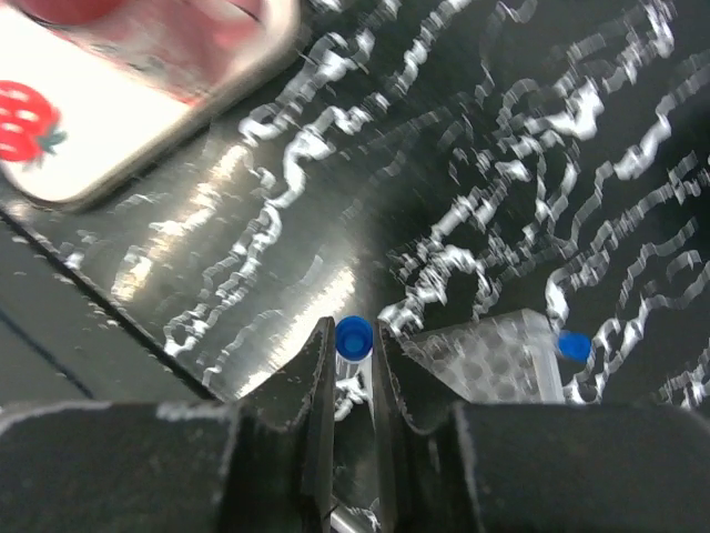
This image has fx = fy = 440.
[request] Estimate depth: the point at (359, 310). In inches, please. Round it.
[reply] 13in
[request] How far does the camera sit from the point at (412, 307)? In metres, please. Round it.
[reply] 0.33m
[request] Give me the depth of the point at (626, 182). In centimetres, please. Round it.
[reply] 32cm
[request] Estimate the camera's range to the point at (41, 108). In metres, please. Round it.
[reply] 0.33m
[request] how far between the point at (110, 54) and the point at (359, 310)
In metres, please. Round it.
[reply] 0.23m
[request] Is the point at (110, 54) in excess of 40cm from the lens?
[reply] no
